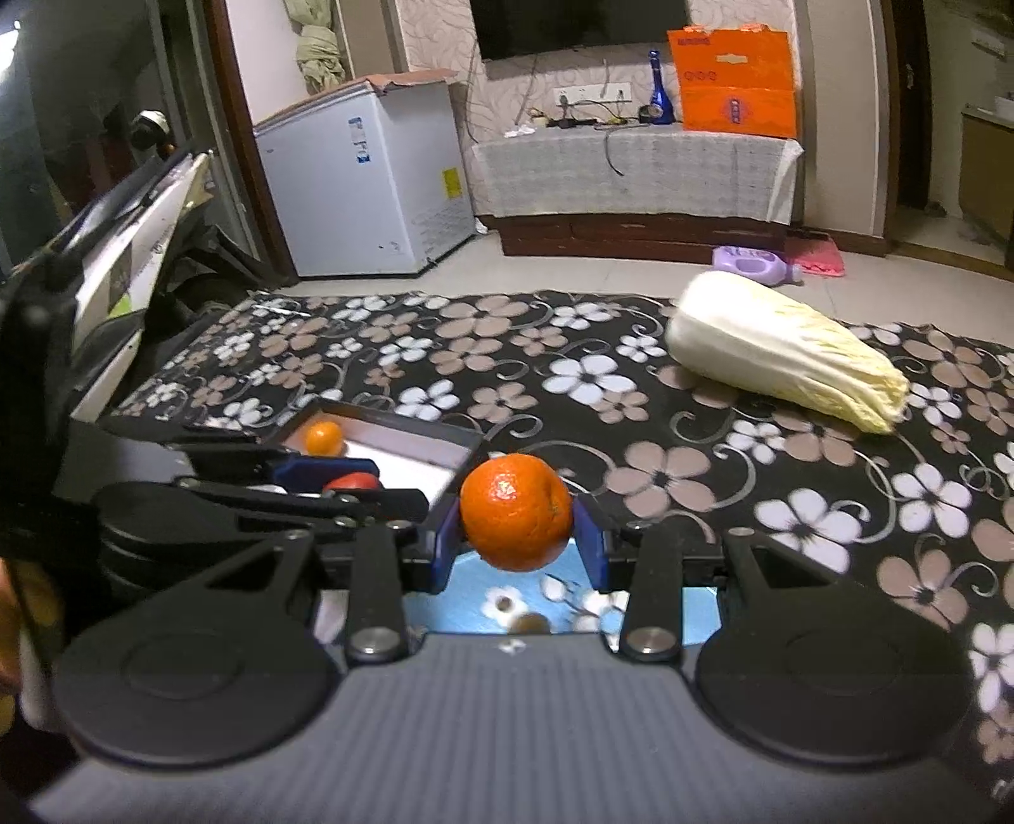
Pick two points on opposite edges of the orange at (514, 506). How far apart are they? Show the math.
Physical span ≈ 3.4 cm
Opposite edges: (502, 456), (531, 569)
Span in pixels = √((531 − 502)² + (569 − 456)²) = 117 px
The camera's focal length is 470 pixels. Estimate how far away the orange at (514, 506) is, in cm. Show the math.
Distance = focal length × physical span / span in pixels = 470 × 3.4 / 117 = 13.7 cm
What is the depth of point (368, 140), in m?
1.607
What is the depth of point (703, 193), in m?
1.450
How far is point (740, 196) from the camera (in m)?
1.398
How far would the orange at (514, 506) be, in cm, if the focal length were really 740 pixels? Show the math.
Distance = focal length × physical span / span in pixels = 740 × 3.4 / 117 = 21.5 cm
